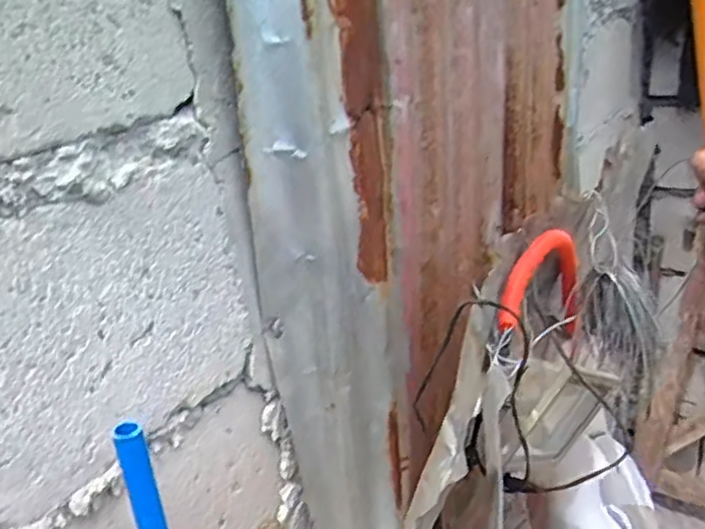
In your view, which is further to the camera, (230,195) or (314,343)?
(314,343)

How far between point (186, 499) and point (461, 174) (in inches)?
19.70

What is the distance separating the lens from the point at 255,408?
638mm

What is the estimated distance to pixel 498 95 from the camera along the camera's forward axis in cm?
89.0

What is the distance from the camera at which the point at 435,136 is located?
0.781 meters

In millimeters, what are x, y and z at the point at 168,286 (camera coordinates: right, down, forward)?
(-147, 17, 527)

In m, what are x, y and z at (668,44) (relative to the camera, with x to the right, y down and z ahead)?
(0.659, -0.459, 1.390)

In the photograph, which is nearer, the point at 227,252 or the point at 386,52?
the point at 227,252

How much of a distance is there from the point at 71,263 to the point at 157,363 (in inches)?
4.46

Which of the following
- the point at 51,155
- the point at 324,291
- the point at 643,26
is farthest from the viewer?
the point at 643,26

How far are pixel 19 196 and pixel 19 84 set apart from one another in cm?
7.0

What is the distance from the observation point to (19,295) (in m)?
0.431

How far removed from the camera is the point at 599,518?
0.922 metres

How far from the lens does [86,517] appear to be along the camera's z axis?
0.499m

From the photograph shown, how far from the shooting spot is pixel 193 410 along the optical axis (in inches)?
22.51

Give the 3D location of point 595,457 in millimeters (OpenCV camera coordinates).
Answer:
(333, 264, 913)

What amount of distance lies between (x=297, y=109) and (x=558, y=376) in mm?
367

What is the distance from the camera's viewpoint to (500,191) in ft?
3.066

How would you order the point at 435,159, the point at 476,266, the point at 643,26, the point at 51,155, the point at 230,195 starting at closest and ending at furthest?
the point at 51,155
the point at 230,195
the point at 435,159
the point at 476,266
the point at 643,26

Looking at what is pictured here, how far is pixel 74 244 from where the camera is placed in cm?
45.7

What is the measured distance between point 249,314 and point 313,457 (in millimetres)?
179

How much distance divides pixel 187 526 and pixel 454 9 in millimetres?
616
